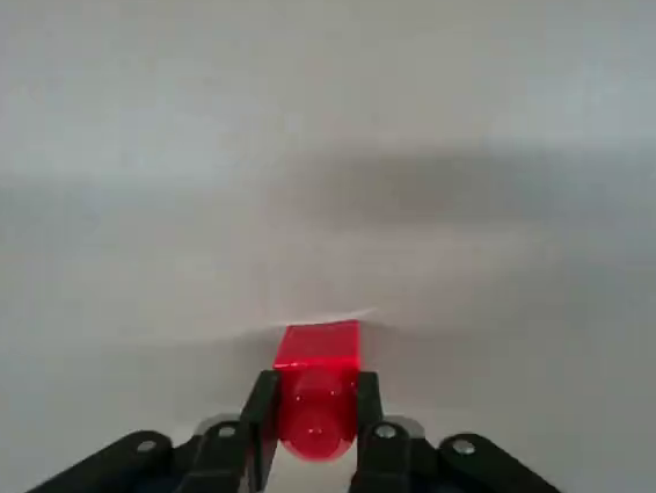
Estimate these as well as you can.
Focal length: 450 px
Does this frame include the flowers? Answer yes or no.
No.
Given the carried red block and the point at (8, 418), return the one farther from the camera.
point at (8, 418)
